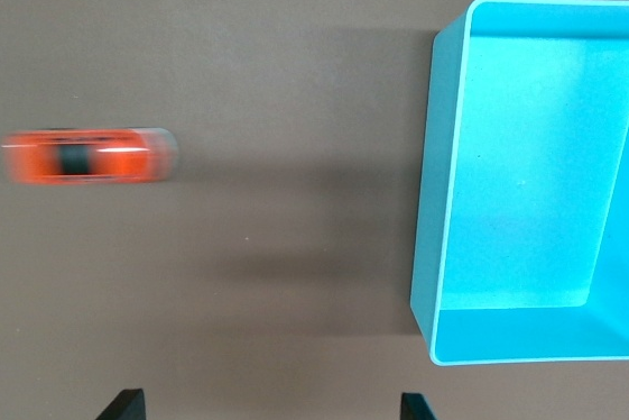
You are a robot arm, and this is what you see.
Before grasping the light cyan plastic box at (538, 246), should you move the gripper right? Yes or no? yes
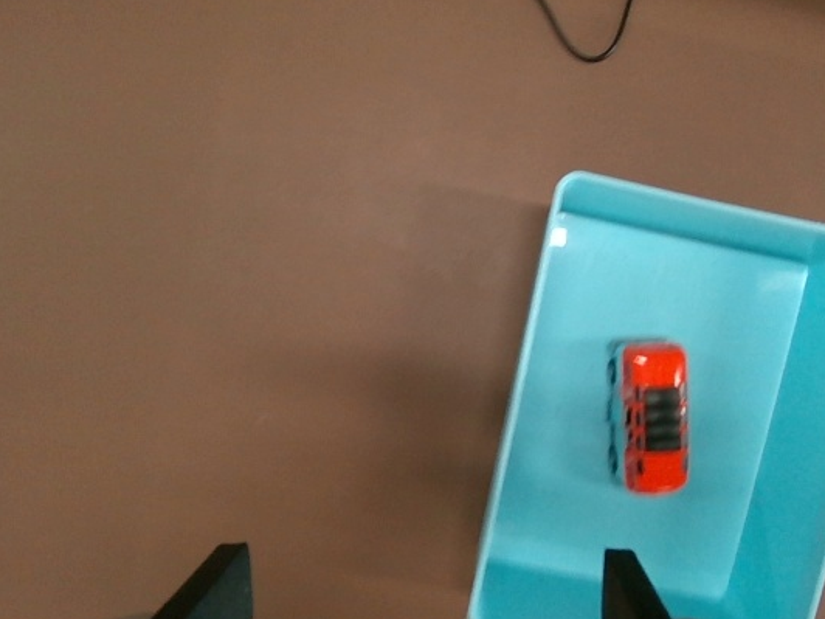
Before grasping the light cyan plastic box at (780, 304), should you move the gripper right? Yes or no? yes
